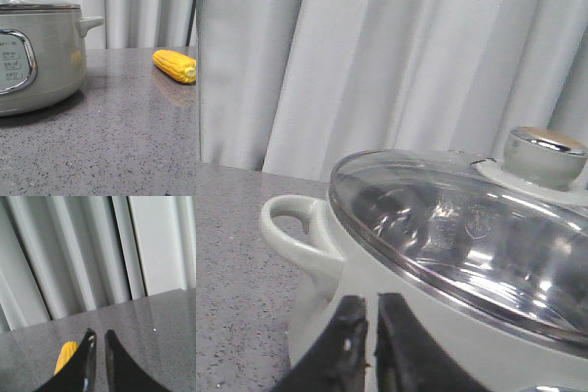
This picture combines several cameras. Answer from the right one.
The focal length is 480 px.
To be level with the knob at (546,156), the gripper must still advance 0.162 m.
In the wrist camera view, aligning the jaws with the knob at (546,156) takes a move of 0.099 m right and 0.008 m up.
